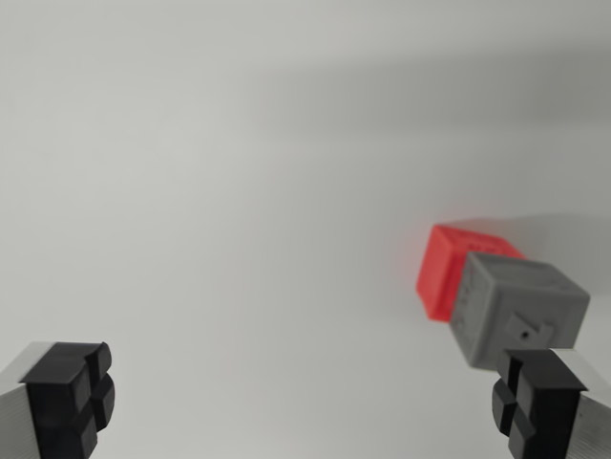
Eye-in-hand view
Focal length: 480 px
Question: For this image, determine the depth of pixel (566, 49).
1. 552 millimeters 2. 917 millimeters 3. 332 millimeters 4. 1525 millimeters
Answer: 3. 332 millimeters

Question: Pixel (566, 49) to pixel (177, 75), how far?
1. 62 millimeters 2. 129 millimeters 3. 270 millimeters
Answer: 3. 270 millimeters

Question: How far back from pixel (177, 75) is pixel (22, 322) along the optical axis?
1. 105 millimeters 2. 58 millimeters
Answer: 2. 58 millimeters

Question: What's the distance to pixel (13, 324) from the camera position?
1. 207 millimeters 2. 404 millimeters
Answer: 2. 404 millimeters

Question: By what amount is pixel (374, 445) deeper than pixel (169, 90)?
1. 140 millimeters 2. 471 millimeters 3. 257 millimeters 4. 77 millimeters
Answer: 4. 77 millimeters

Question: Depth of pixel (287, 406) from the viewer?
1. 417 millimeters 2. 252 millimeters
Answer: 1. 417 millimeters

